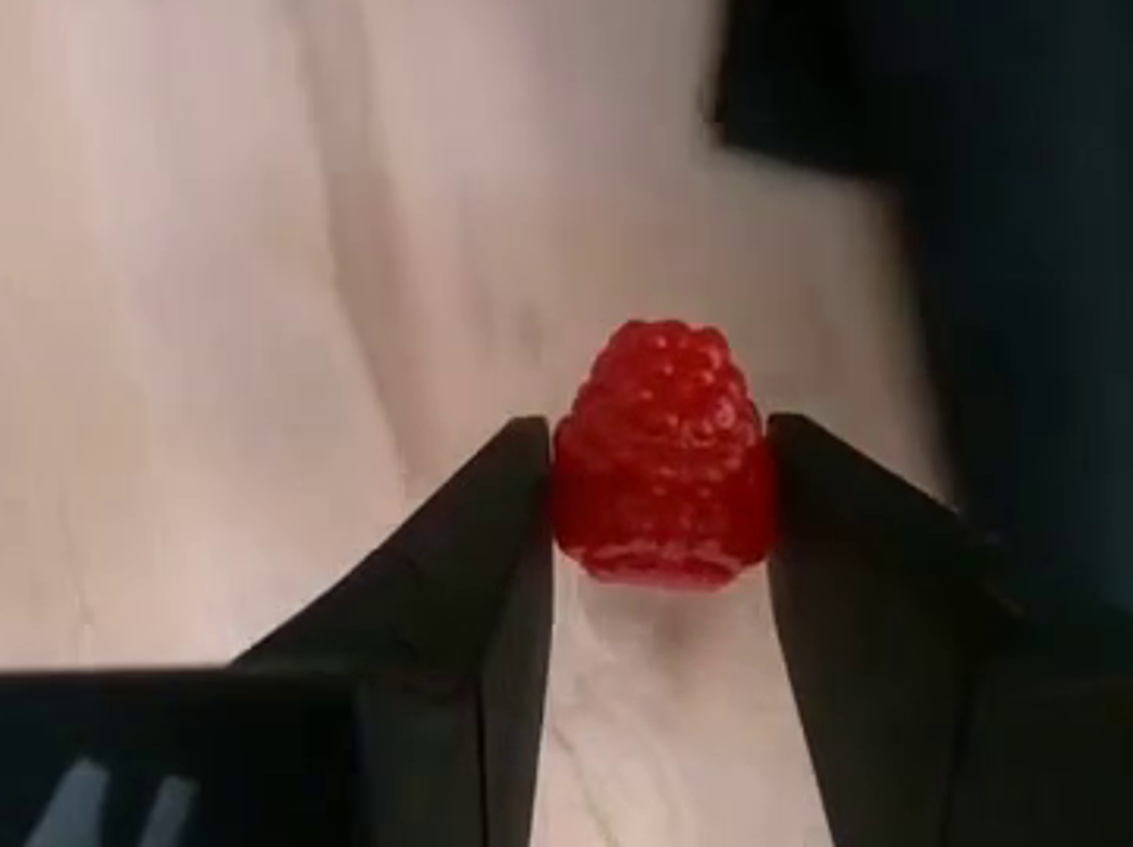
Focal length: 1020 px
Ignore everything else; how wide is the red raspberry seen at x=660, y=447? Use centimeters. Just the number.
2.1

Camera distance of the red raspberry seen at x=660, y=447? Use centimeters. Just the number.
9.6

